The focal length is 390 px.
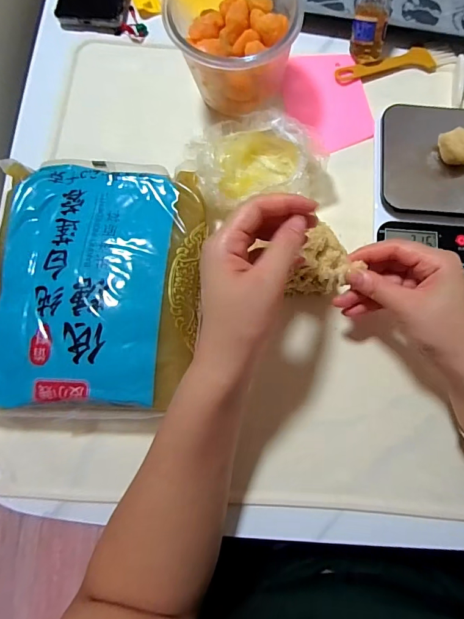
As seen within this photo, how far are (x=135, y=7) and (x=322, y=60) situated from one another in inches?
9.25

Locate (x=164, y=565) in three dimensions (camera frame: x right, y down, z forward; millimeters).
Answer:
(-46, 184, 308)

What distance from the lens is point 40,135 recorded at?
0.482 metres

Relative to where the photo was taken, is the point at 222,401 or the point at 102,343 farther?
the point at 102,343

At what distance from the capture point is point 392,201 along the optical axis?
36.6 centimetres

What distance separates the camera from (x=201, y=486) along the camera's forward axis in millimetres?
309

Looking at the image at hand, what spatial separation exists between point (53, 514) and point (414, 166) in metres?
0.468

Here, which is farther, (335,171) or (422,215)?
(335,171)

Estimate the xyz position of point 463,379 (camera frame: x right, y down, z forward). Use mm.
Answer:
(179, 53, 287)

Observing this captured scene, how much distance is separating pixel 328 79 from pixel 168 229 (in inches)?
10.33

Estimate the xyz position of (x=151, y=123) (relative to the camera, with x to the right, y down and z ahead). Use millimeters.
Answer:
(-92, -219, 465)

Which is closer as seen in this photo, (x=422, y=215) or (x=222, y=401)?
(x=222, y=401)

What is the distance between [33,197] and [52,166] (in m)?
0.037

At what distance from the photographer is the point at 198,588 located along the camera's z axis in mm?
323

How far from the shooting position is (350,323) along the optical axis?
383 millimetres

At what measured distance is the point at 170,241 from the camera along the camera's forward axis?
36.5cm

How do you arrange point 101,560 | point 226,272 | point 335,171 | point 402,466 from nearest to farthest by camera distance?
point 226,272
point 101,560
point 402,466
point 335,171

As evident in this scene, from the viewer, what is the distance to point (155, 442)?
1.027 ft

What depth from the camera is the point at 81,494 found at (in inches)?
15.00

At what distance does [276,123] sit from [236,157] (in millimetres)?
55

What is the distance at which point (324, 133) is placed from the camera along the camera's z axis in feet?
1.377

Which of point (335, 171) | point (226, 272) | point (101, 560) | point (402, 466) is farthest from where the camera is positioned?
point (335, 171)

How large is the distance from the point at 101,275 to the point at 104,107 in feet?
0.750
